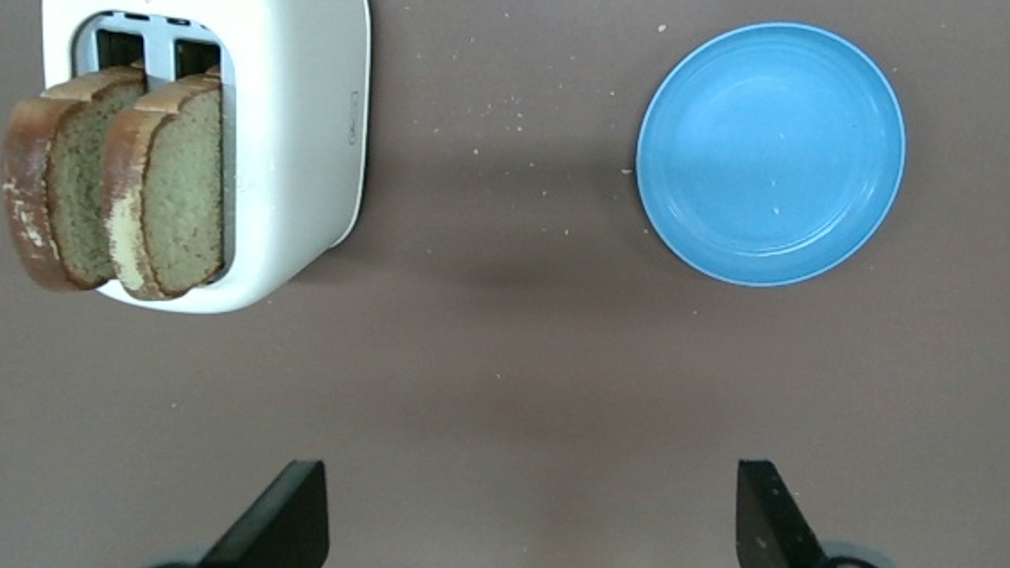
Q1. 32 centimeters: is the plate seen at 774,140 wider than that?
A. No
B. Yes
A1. A. No

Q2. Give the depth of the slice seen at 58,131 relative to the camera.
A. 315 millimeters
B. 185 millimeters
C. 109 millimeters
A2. A. 315 millimeters

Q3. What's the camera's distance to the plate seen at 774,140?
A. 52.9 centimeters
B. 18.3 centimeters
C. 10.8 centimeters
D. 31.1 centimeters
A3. A. 52.9 centimeters

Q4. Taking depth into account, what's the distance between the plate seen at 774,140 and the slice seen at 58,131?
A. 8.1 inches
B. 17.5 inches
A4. B. 17.5 inches

